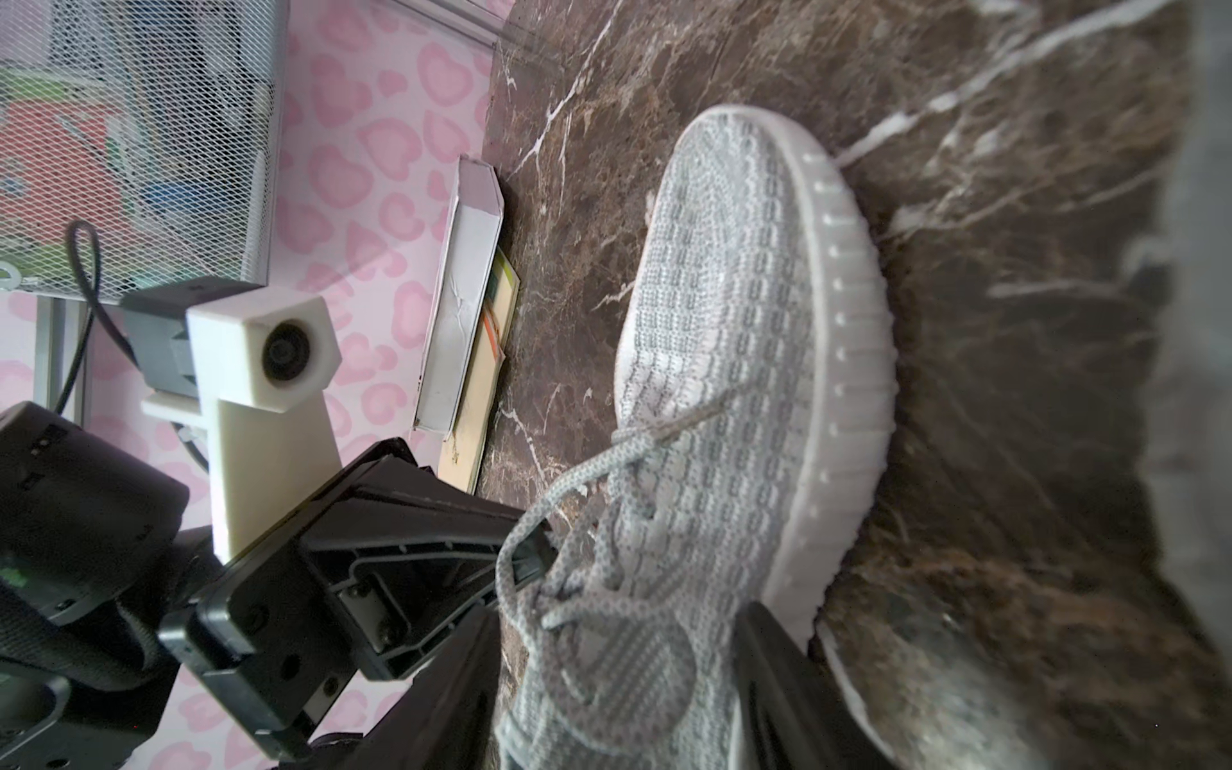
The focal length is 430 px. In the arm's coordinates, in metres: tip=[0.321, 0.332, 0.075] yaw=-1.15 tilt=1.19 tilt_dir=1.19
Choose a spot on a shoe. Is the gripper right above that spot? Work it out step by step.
Shoe: pixel (742, 463)
Going straight down, the gripper lands at: (655, 626)
Gap right in the image: about 0.016 m
Gap up in the image: about 0.035 m
Image right, in the arm's axes = (cos(yaw), sin(yaw)) = (cos(-1.15), sin(-1.15)) = (0.408, -0.913)
Image up, in the arm's axes = (-sin(yaw), cos(yaw)) = (0.913, 0.408)
Move = gap right * image right + gap up * image up = 0.016 * (0.408, -0.913) + 0.035 * (0.913, 0.408) = (0.038, 0.000) m
Target = tip + move = (0.321, 0.332) + (0.038, 0.000) = (0.359, 0.332) m
Distance to move = sqrt(0.038^2 + 0.000^2) = 0.038 m
Lined up (within 0.02 m)? 0.038 >= 0.02, so no
